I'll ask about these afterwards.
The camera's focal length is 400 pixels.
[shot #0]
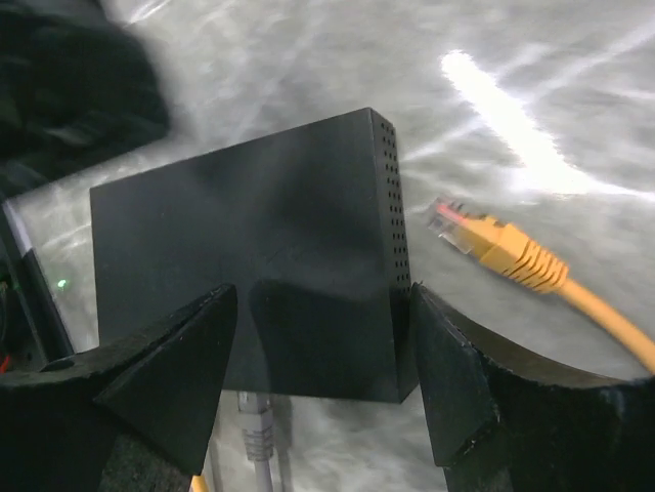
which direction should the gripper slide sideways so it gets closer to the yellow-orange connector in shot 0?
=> right
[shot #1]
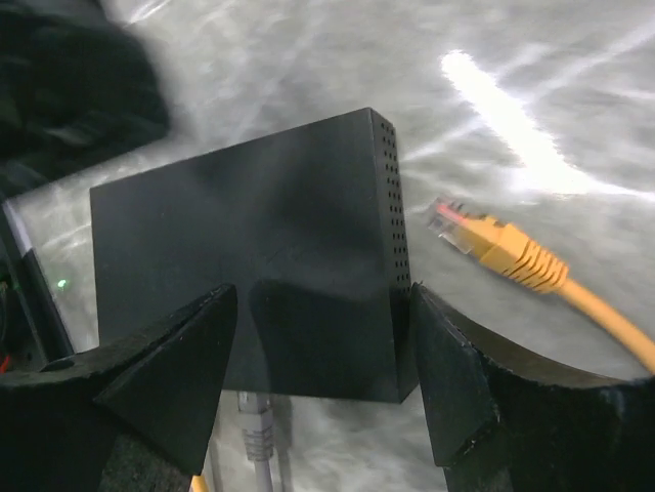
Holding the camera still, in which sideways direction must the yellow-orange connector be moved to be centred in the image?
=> left
